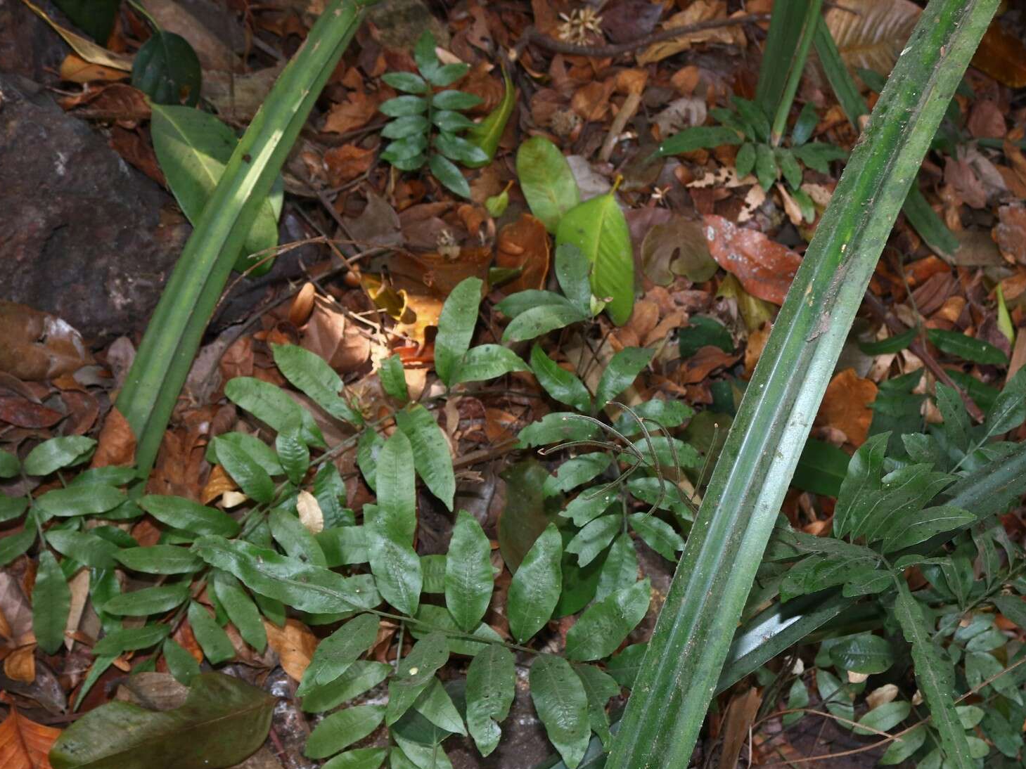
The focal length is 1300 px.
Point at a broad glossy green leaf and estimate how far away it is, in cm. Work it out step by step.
Pixel: (159, 739)
Edge pixels: (53, 768), (275, 705)
Size in the image = √((275 − 53)² + (768 − 705)²) = 231 px
Real size ≈ 11.8 cm
Depth = focal length × real size ÷ size in the image = 1300 × 11.8 ÷ 231 = 66.4 cm
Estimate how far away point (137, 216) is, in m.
0.761
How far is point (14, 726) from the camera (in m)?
0.685
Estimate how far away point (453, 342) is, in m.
0.710
